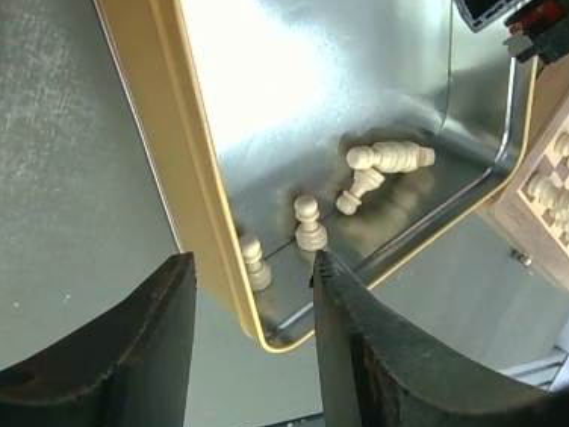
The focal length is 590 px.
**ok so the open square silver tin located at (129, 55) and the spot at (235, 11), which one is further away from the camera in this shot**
I'd go with the spot at (235, 11).

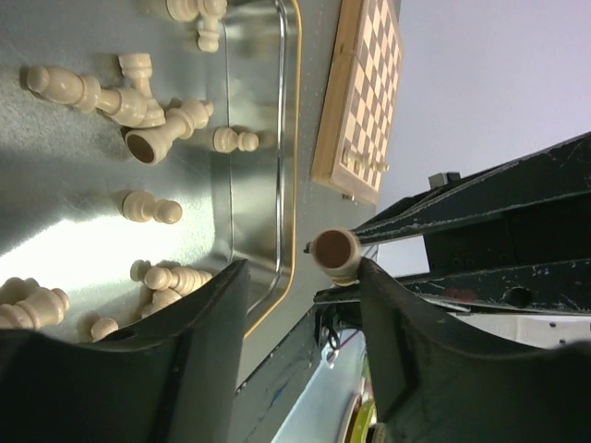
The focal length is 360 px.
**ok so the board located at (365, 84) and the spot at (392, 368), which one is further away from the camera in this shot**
I'd go with the board located at (365, 84).

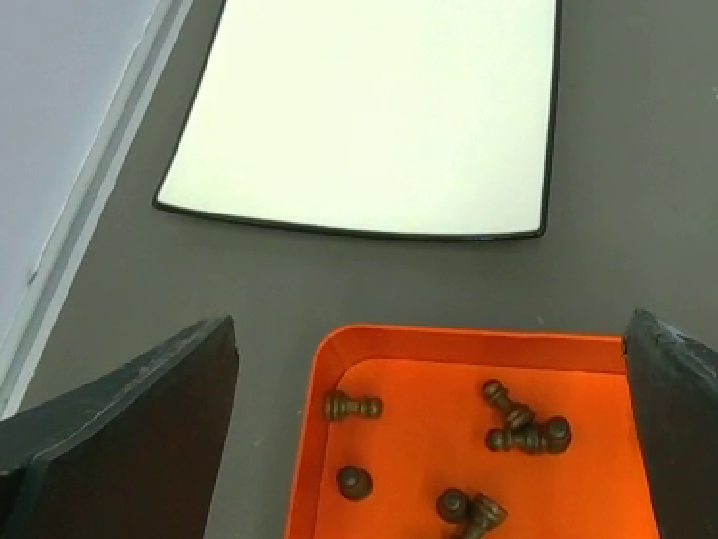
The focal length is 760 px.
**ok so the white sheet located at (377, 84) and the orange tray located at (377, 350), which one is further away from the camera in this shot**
I'd go with the white sheet.

